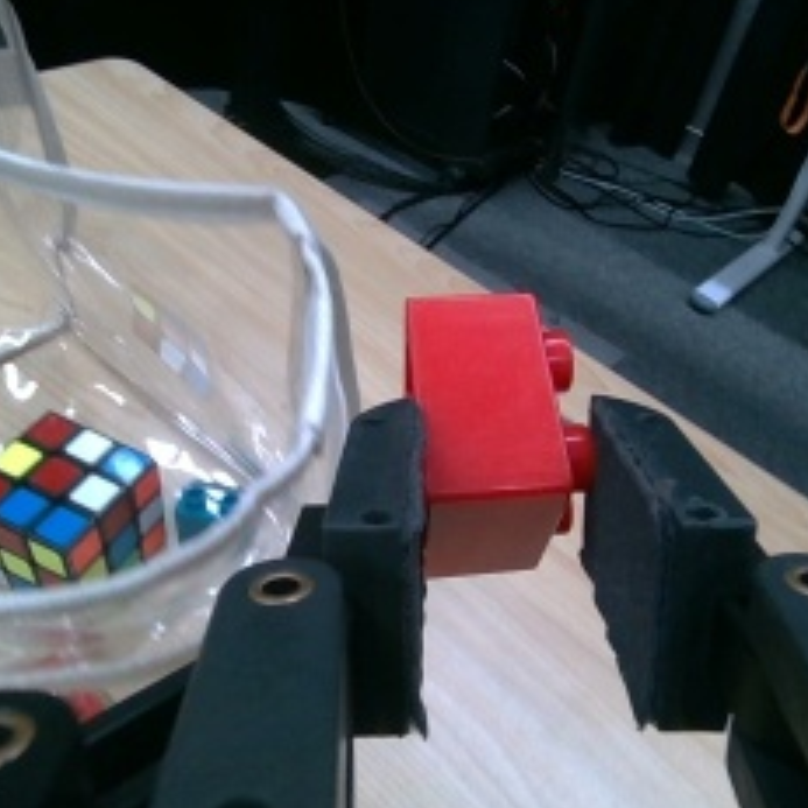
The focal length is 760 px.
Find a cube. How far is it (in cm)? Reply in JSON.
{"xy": [54, 508], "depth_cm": 29.4}
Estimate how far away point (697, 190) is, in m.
2.087
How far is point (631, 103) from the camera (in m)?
2.137
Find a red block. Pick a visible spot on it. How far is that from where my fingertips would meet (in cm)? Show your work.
Where the fingertips would meet: at (503, 464), depth ≈ 11.2 cm
Red block: at (508, 456), depth ≈ 10.1 cm
Ahead = object depth - fingertip depth = 10.1 - 11.2 = -1.1 cm
Right of the fingertips ≈ 0.0 cm
Down from the fingertips ≈ -0.2 cm
Distance = sqrt(ahead^2 + right^2 + down^2) = sqrt((-1.1)^2 + 0.0^2 + (-0.2)^2) = 1.1 cm
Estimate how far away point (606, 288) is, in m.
1.705
